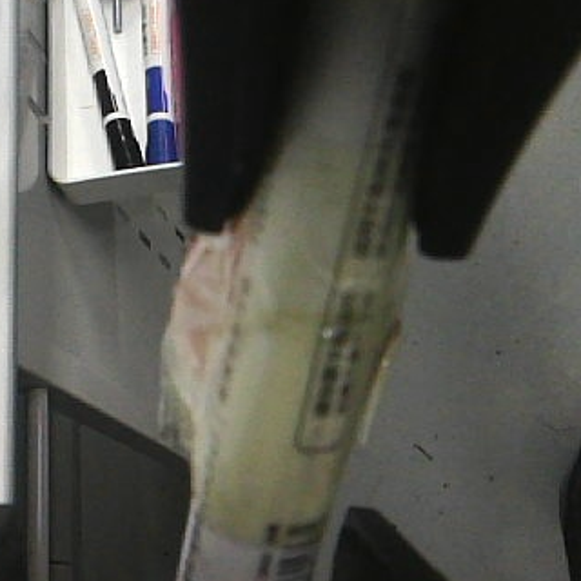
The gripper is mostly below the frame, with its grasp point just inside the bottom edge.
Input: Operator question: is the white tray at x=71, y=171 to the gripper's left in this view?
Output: Yep
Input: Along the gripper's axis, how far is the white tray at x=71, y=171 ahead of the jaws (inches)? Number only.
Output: 13.8
